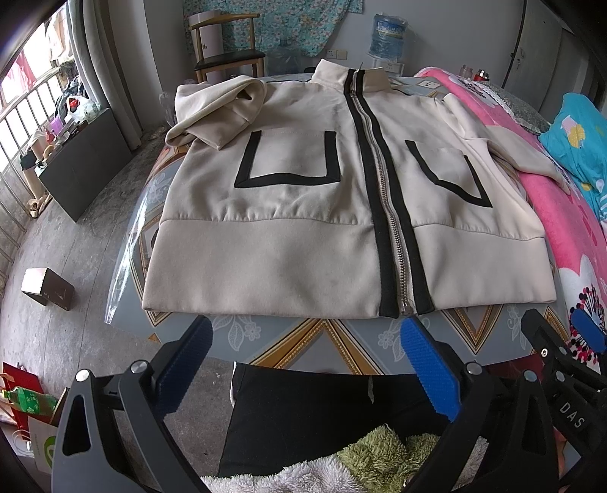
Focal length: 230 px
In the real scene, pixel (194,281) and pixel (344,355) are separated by 0.134 m, point to point.
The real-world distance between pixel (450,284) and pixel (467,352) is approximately 0.066 m.
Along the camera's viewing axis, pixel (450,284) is 0.175 m out.
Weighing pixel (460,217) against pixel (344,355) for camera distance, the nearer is pixel (344,355).
